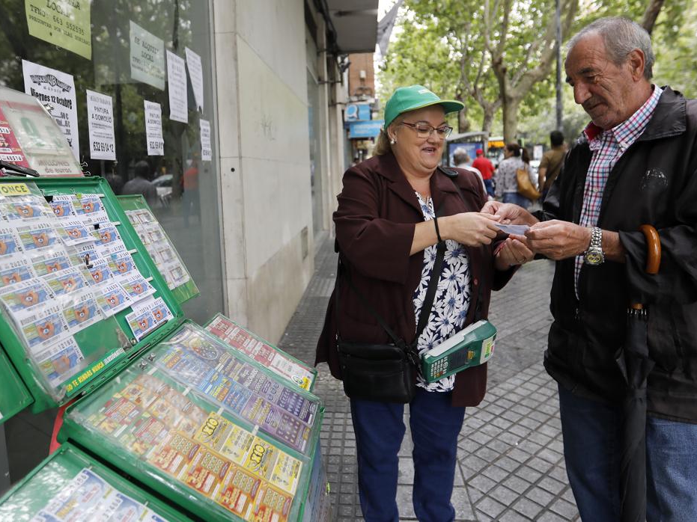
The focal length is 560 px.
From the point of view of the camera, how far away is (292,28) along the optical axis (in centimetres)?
697

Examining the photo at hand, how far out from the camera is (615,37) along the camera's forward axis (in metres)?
1.79

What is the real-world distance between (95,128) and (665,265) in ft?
7.64

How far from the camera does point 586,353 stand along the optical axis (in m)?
2.00

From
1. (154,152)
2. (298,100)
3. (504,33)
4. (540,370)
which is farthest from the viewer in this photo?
(504,33)

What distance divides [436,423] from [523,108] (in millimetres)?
29821

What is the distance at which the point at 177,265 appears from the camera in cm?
200

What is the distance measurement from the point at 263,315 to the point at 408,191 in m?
2.88

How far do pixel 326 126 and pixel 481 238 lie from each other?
40.1ft

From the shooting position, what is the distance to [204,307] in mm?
3756

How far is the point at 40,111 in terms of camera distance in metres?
1.72

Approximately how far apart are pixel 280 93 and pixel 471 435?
157 inches

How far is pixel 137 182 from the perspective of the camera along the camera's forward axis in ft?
9.84

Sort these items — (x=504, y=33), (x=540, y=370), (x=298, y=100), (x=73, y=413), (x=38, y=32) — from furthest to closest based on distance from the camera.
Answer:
1. (x=504, y=33)
2. (x=298, y=100)
3. (x=540, y=370)
4. (x=38, y=32)
5. (x=73, y=413)

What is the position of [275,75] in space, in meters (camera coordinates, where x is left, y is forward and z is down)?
(0.74, 5.67, -1.90)

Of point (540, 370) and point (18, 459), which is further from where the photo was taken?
point (540, 370)

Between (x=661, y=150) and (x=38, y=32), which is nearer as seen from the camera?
(x=661, y=150)

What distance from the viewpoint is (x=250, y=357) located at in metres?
1.92

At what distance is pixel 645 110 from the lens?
1842 millimetres

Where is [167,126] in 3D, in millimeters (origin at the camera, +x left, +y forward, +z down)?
(1087, 3349, -807)

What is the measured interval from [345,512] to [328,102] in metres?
12.5

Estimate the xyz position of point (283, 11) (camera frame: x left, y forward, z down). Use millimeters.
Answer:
(734, 6276, -2817)

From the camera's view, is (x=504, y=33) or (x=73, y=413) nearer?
(x=73, y=413)
